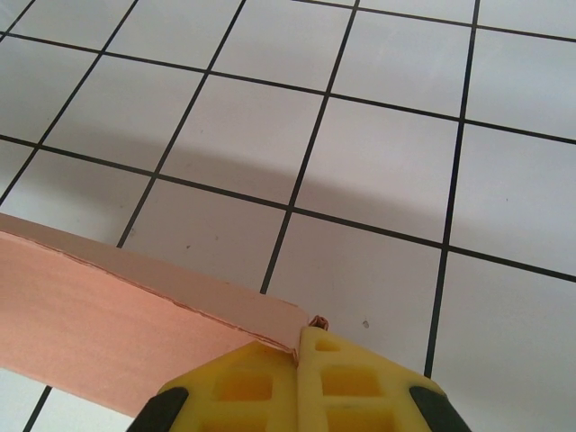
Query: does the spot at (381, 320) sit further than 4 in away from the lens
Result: Yep.
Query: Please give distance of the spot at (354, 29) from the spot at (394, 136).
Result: It comes to 4 in.
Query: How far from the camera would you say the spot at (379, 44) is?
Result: Maybe 11 in.
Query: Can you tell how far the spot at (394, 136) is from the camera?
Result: Around 10 in.
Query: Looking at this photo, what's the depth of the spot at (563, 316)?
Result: Approximately 8 in.
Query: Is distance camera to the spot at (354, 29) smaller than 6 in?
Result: Nope.
